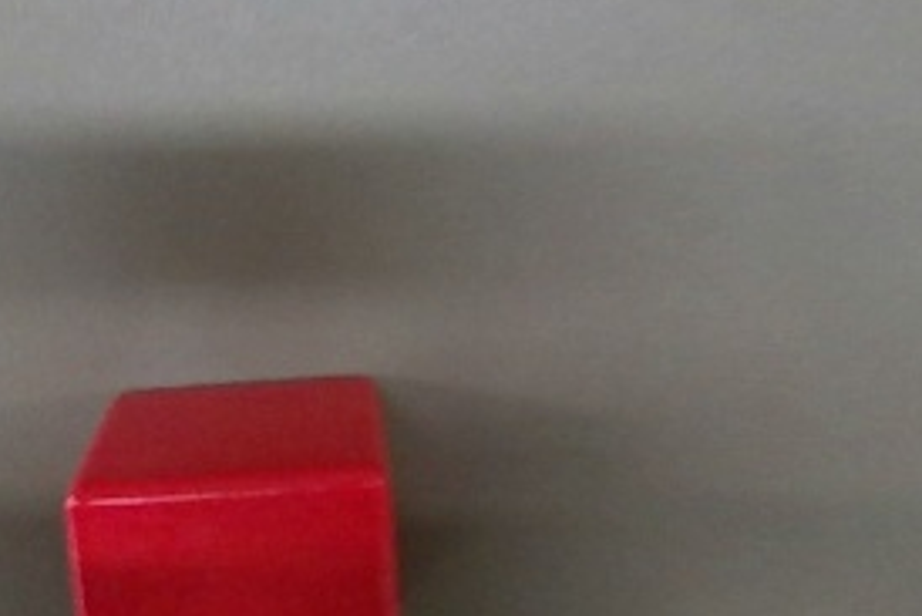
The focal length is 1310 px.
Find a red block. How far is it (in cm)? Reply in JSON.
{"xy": [227, 509], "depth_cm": 19.9}
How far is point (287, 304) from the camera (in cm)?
24.2
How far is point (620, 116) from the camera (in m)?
0.236
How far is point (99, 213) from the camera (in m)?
0.240
